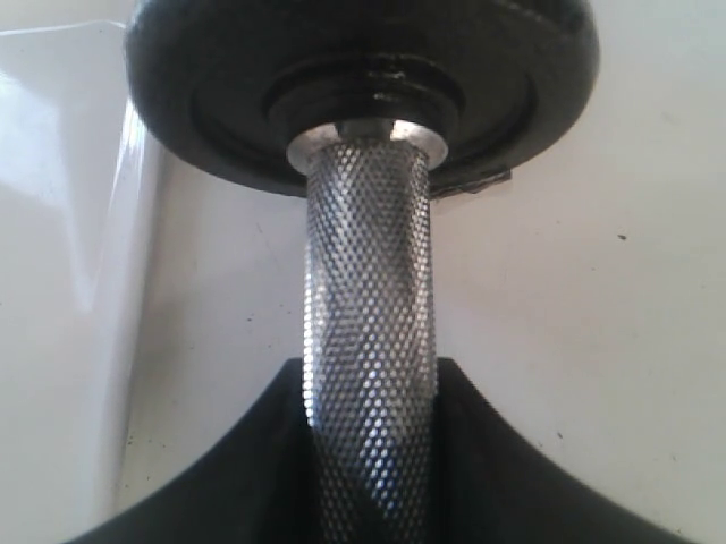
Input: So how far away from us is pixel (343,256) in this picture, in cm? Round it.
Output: ~9 cm
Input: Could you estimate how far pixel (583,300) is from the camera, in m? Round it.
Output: ~0.15 m
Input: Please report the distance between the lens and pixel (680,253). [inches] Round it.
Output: ~6 in
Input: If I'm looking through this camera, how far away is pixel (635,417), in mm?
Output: ~143 mm
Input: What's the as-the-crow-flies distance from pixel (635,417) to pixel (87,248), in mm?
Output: ~170 mm
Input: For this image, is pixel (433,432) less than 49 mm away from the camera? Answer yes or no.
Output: No
